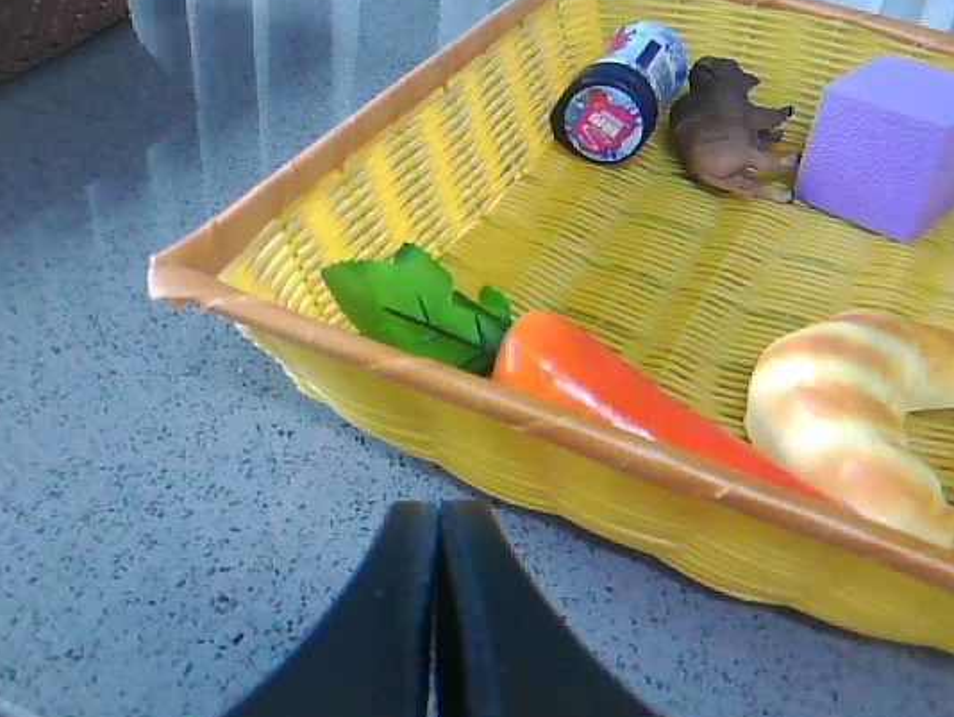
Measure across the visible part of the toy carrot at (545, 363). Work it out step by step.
True span ≈ 16.4 cm
Endpoints: (337, 265), (822, 495)
Span in the image = √((822 − 337)² + (495 − 265)²) = 537 px
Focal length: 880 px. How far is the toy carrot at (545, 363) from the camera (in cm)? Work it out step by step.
Distance from the camera = focal length × true span / span in the image = 880 × 16.4 / 537 = 26.9 cm
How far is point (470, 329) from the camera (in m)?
0.30
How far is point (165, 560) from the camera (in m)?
0.28
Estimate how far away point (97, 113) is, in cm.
49.1
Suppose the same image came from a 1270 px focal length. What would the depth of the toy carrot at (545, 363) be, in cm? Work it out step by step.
Distance from the camera = focal length × true span / span in the image = 1270 × 16.4 / 537 = 38.8 cm
